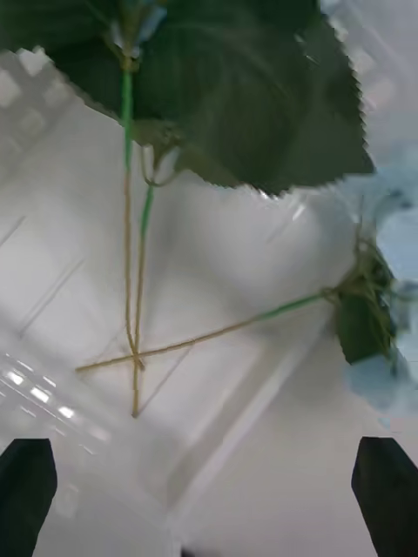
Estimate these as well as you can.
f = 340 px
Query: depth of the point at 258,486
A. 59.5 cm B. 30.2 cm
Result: B
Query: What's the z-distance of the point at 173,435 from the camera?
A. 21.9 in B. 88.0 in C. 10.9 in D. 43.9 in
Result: C
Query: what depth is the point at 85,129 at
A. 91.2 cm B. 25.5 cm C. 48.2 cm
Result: B
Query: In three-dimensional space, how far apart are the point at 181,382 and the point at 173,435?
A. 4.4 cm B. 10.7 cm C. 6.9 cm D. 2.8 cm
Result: A
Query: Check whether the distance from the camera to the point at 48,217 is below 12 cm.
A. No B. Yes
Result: A
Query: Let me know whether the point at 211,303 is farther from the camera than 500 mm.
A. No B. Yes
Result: A
